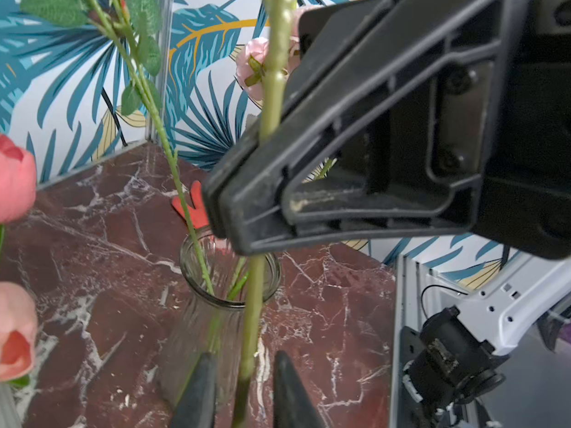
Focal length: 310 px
[request] I want the depth gap: how far behind the spot at <58, 343> is the spot at <562, 366>? Report lengths in centimeters.
[reply] Around 30.5 cm deeper.
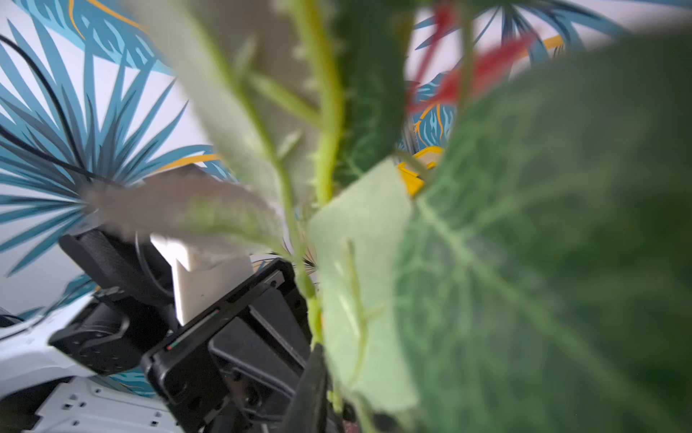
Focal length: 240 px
[request] I want the depth gap: how far behind the spot at <329, 354> is the spot at <297, 381>? Report lengths in centimeters.
[reply] Around 4.1 cm deeper.
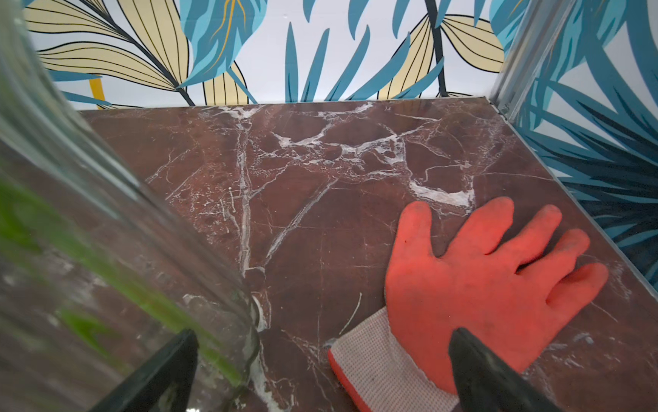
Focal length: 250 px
[request] I want the depth gap: how far behind the spot at <420, 211> is the spot at <437, 82>? Report lengths in centimeters.
[reply] Around 17.4 cm deeper.
